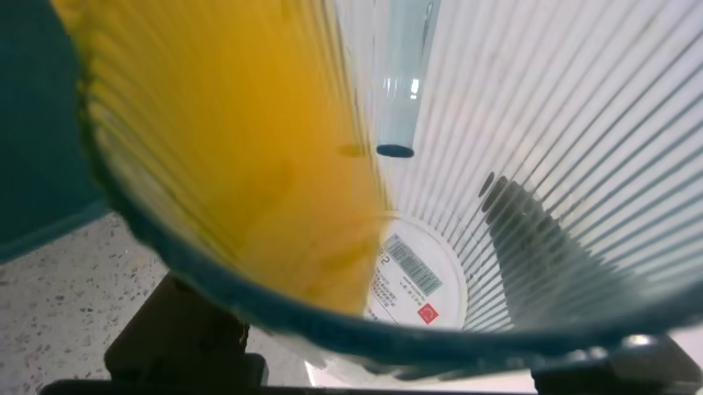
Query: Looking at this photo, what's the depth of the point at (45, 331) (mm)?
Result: approximately 175 mm
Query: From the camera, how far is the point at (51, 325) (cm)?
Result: approximately 17.7 cm
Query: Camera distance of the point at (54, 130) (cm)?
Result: approximately 12.1 cm
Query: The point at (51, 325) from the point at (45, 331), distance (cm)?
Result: approximately 0.3 cm
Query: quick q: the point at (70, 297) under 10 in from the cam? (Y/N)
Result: Y
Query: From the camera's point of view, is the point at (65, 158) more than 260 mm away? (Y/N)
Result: N
